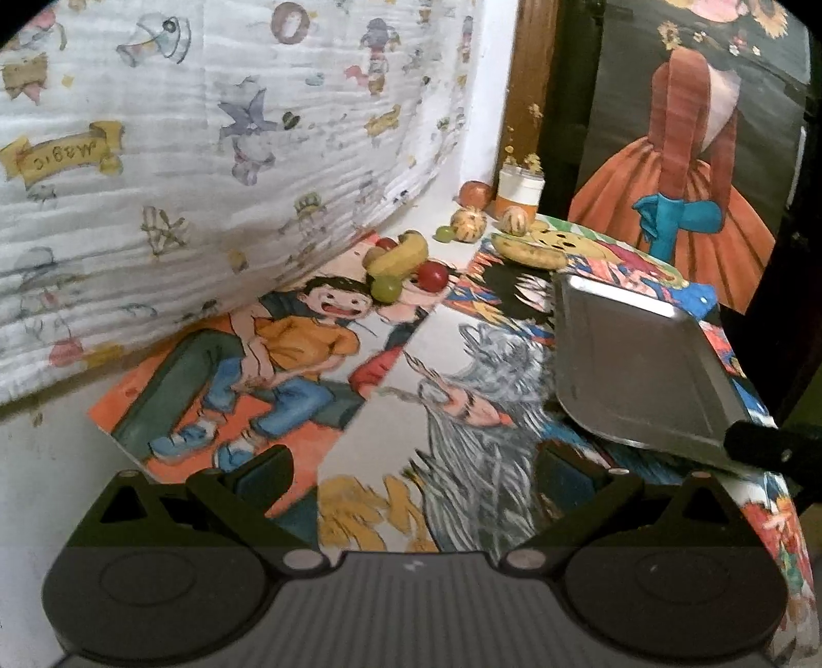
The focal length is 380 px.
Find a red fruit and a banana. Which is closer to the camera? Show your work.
Red fruit: at (432, 274), depth ≈ 36.9 cm
Banana: at (512, 249), depth ≈ 46.8 cm
Comparison: 36.9 < 46.8
Closer: red fruit
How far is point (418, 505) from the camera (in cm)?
17.1
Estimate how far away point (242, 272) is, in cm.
24.6
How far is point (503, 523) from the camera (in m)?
0.164
